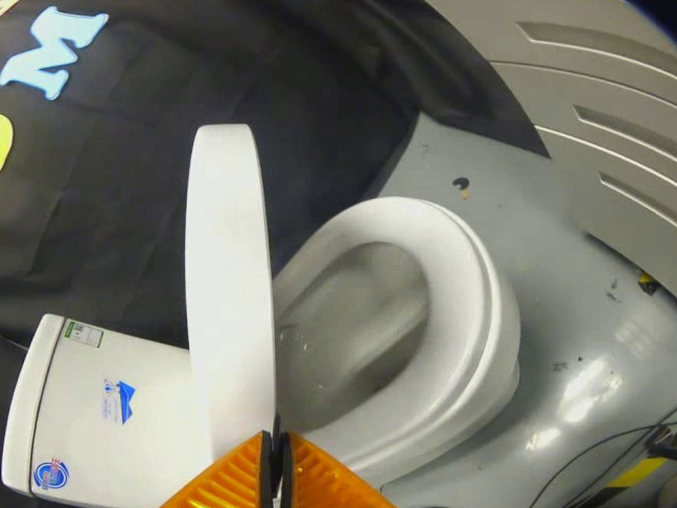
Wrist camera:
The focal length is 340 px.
I'd like the distance from the camera to point (8, 383). -> The distance from the camera to point (8, 383) is 65.6 cm.
I'd like the distance from the camera to the grey floor seen at (576, 320). -> The distance from the camera to the grey floor seen at (576, 320) is 47.7 cm.
I'd like the distance from the camera to point (516, 127). -> The distance from the camera to point (516, 127) is 81.3 cm.
I'd like the distance from the camera to point (264, 74). -> The distance from the camera to point (264, 74) is 94.2 cm.
